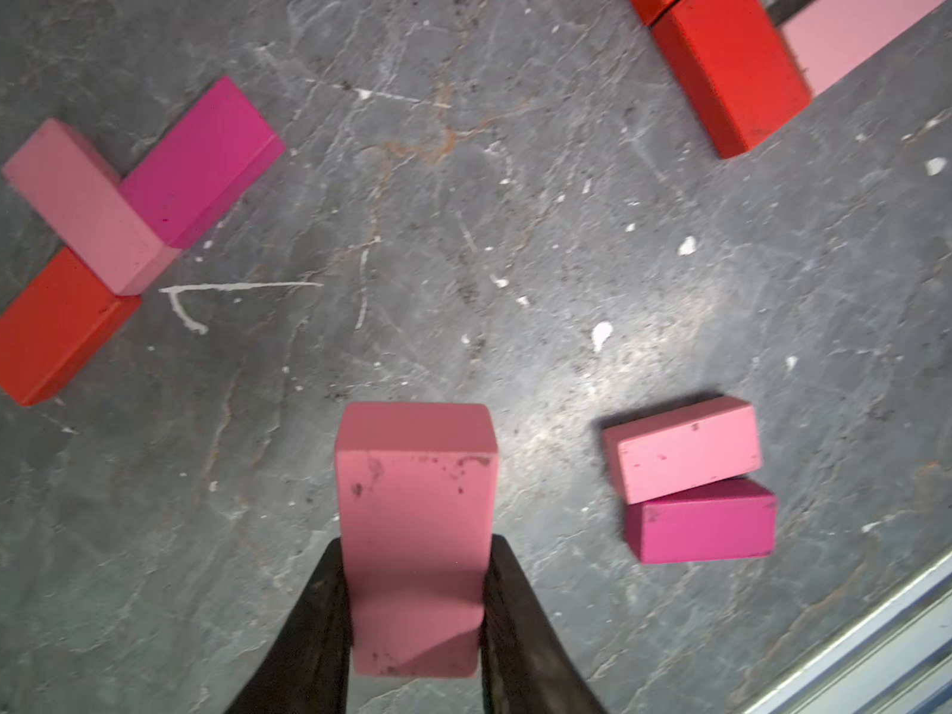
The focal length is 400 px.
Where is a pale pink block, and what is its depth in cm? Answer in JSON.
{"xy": [60, 174], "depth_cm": 15.4}
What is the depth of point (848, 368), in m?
0.184
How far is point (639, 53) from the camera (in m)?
0.165
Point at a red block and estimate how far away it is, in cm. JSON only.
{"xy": [64, 316], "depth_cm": 16.0}
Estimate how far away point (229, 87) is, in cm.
15.0
